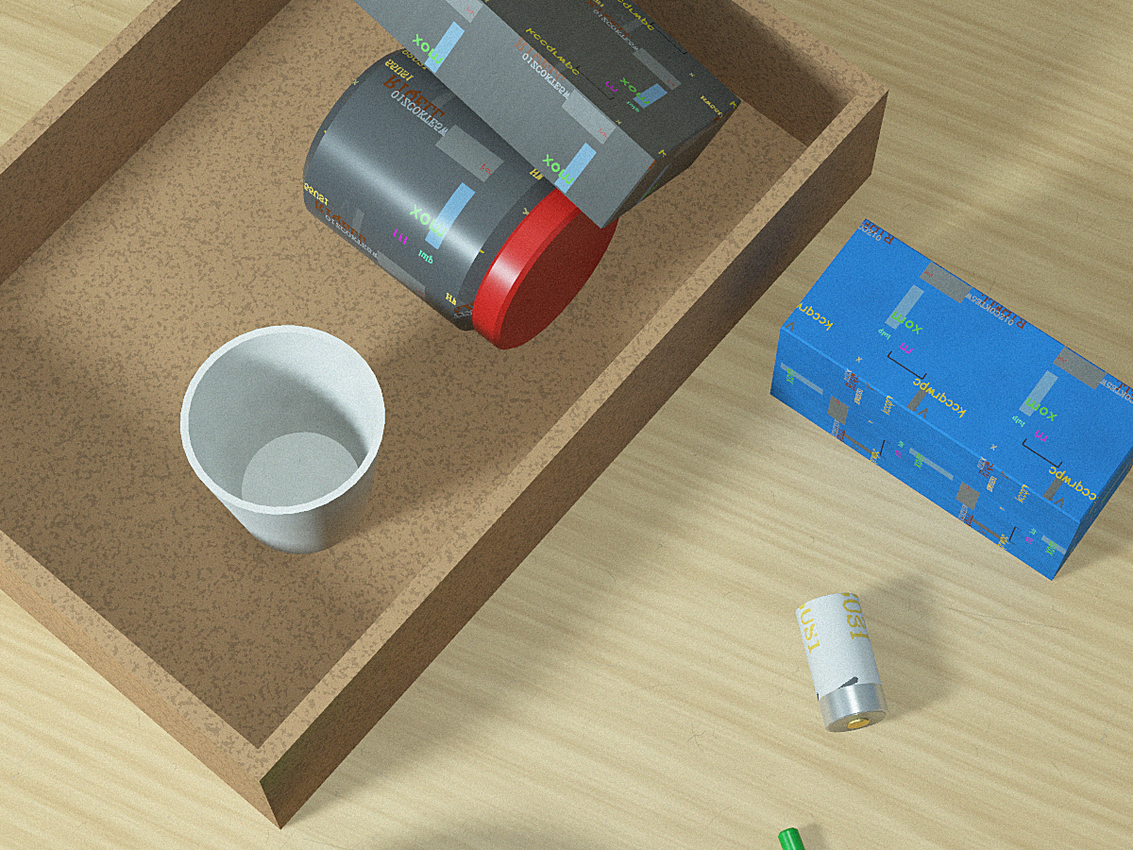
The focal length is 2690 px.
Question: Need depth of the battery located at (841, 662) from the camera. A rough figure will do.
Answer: Around 1060 mm

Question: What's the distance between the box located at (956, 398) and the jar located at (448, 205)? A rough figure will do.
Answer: Around 215 mm

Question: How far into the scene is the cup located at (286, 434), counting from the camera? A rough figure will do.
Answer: Around 1119 mm

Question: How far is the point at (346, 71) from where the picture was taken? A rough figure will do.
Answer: Around 1189 mm

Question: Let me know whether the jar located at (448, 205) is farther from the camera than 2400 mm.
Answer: No

